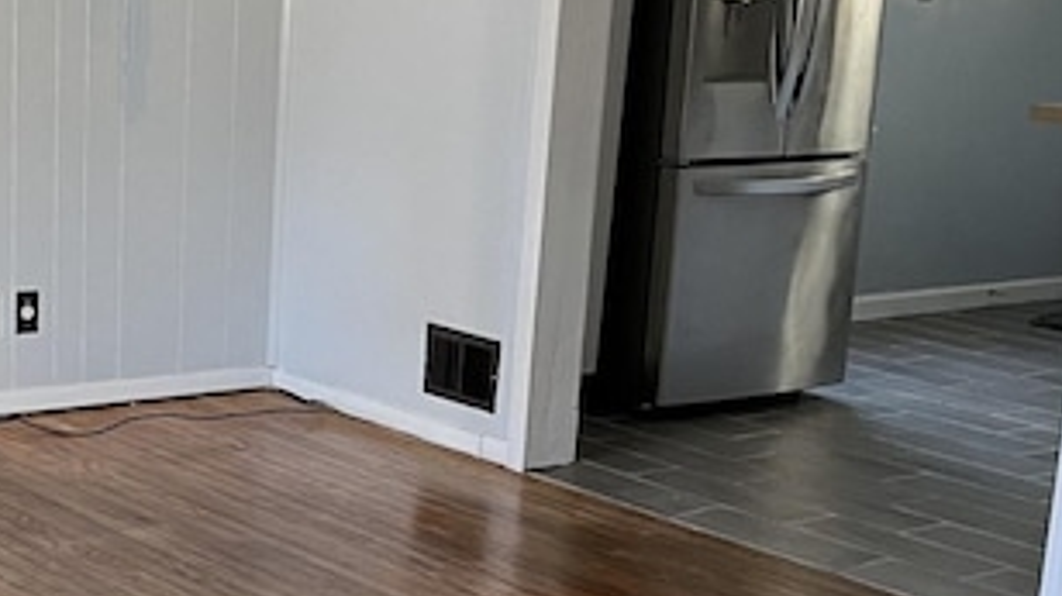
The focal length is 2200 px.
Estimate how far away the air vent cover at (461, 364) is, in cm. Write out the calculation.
Edge pixels: (428, 324), (494, 413)
Real size ≈ 29.6 cm
Size in pixels = √((494 - 428)² + (413 - 324)²) = 111 px
Depth = focal length · real size / size in pixels = 2200 · 29.6 / 111 = 586.7 cm
